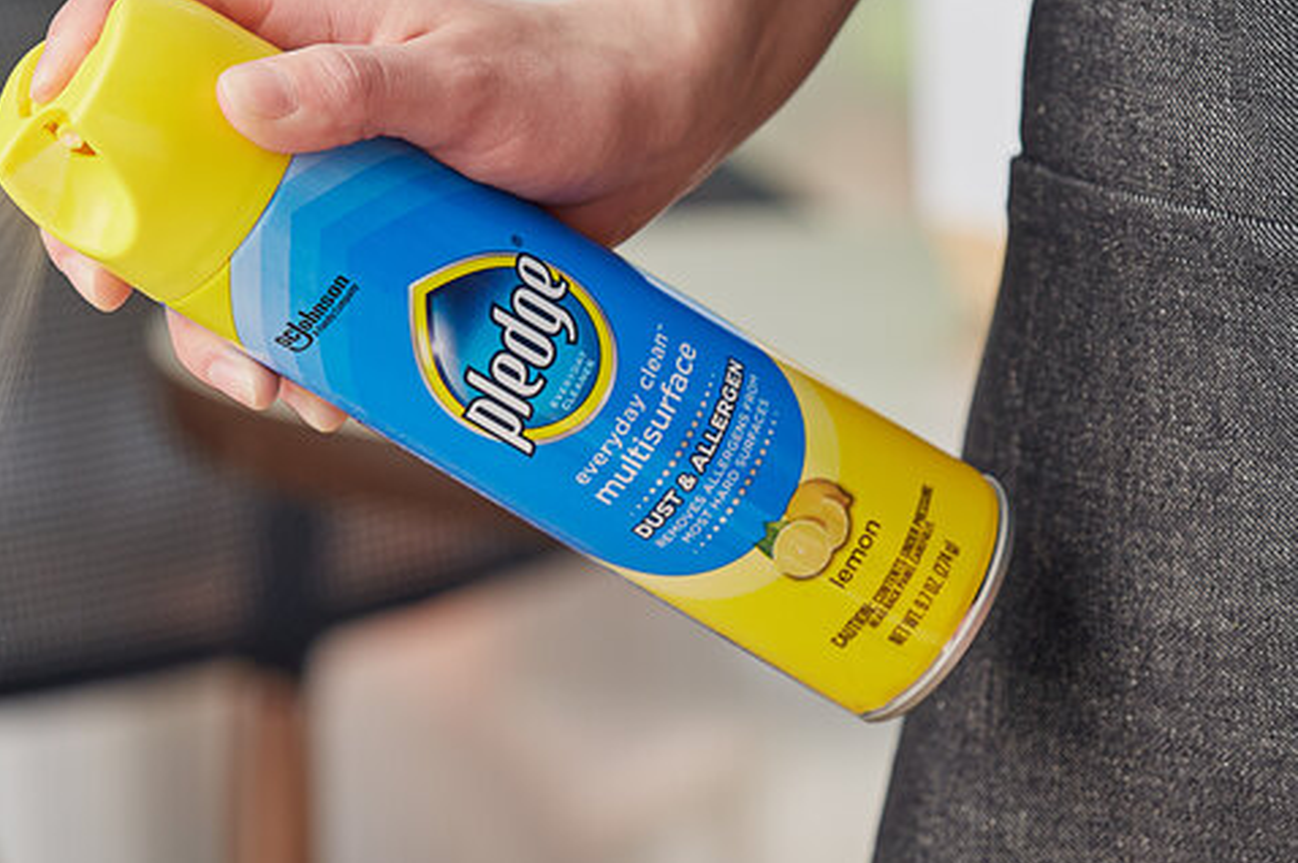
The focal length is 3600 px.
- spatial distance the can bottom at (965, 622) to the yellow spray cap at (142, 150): 21cm
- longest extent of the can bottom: 5cm
